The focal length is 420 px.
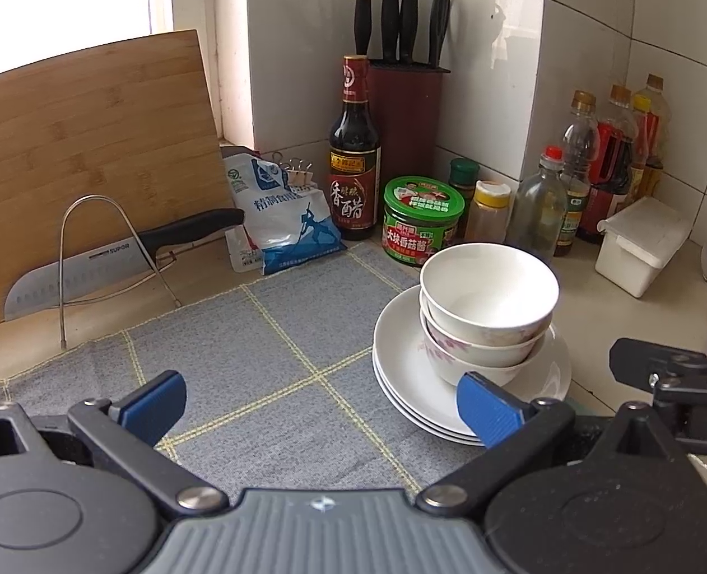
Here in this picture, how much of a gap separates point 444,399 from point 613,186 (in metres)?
0.456

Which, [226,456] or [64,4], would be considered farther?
[64,4]

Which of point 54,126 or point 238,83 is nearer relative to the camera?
point 54,126

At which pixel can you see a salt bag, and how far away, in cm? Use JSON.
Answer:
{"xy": [282, 214], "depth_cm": 49.2}

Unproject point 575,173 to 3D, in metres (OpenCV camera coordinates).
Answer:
(0.302, -0.150, 0.493)

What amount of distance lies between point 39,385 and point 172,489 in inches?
15.45

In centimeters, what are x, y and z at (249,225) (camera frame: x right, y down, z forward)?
(-12.4, -7.3, 48.8)

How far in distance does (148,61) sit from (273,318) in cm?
32.0

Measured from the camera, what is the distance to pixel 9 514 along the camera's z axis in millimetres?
38

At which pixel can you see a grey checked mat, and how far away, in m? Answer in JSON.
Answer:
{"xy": [243, 348], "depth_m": 0.398}

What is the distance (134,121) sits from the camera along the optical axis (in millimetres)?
379

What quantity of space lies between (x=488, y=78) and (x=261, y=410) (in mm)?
480

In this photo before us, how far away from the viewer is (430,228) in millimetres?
489

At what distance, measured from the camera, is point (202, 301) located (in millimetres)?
450

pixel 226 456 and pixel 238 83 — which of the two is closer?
pixel 226 456

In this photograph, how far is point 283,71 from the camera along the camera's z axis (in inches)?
19.42

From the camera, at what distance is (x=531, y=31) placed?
1.314 feet

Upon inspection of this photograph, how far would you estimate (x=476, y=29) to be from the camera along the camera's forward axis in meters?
0.460

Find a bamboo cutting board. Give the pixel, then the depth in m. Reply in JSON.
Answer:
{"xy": [63, 163], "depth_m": 0.338}

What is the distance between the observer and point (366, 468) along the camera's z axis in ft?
0.989

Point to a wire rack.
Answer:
[103,263]
